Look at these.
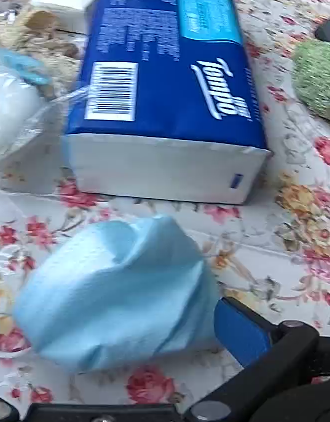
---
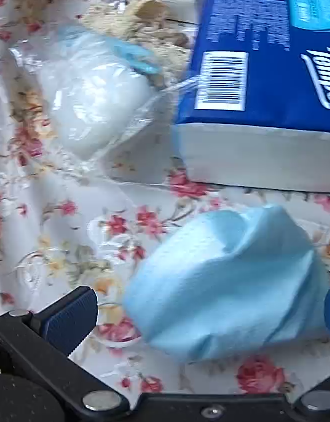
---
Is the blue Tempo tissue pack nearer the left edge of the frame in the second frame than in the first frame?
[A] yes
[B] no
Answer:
B
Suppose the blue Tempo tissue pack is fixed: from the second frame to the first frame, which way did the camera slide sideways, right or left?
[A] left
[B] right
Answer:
B
